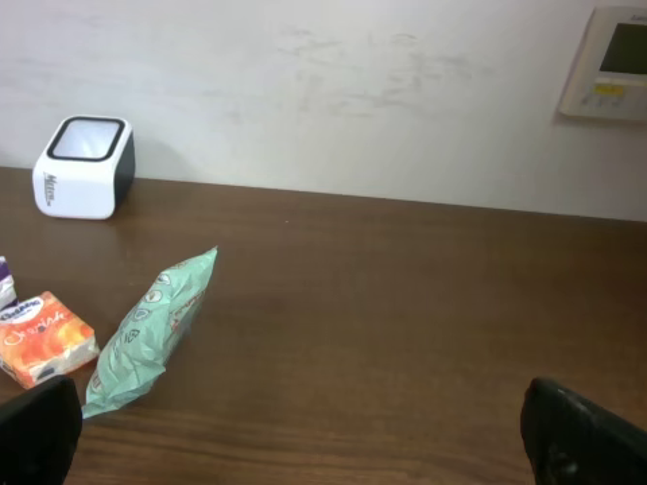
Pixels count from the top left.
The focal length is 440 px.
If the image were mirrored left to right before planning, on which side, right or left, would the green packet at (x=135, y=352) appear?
Right.
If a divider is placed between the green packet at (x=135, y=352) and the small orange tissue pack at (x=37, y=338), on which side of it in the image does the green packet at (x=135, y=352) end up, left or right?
Right.
